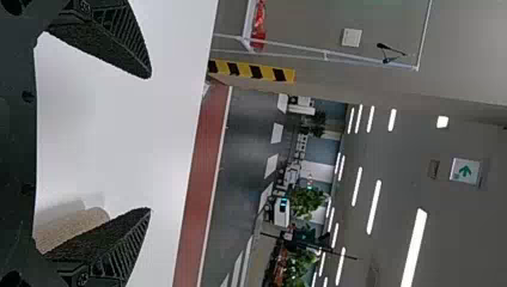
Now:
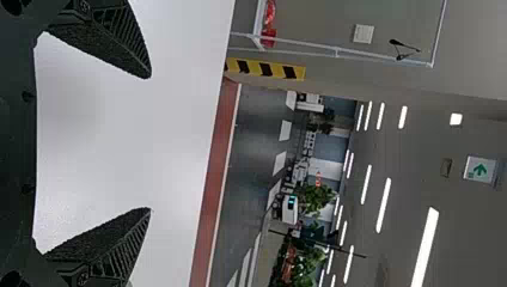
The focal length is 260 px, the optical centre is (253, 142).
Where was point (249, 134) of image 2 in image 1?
[239, 136]
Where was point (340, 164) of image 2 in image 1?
[331, 166]
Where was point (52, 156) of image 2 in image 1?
hidden
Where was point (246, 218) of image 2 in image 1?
[238, 221]
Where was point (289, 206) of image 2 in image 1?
[281, 208]
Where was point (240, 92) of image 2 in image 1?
[231, 95]
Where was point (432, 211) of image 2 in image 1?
[420, 212]
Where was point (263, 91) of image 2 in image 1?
[254, 93]
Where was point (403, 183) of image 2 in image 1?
[393, 185]
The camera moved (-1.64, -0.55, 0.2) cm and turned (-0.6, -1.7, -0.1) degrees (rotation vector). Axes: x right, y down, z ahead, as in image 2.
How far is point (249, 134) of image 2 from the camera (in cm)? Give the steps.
In image 1: (239, 136)
Lens distortion: small
With the camera's turn undone = (239, 136) rotated by (0.6, 1.7, 0.1) degrees = (247, 133)
Shift in x = 247 − 249 = -2 px, too small to triangulate
Depth ≈ 395.7 cm
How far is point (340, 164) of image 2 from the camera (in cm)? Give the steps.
In image 1: (331, 166)
Lens distortion: small
With the camera's turn undone = (331, 166) rotated by (0.6, 1.7, 0.1) degrees = (339, 164)
Shift in x = 339 − 340 = -1 px, too small to triangulate
Depth ≈ 1347.8 cm
